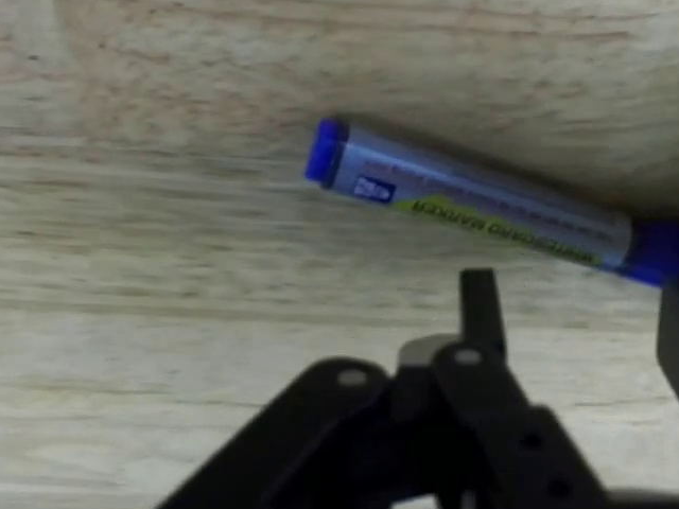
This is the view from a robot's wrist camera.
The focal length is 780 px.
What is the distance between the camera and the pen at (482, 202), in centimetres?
20.4 cm, roughly.

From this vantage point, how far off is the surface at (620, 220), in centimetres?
Roughly 21.0 cm from the viewpoint.

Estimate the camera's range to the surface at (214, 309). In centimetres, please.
Roughly 24.9 cm.

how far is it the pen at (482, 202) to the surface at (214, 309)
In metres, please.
Somewhere around 0.093 m.

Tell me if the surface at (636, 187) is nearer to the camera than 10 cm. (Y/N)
N

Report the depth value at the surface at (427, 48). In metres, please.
Somewhere near 0.192 m.

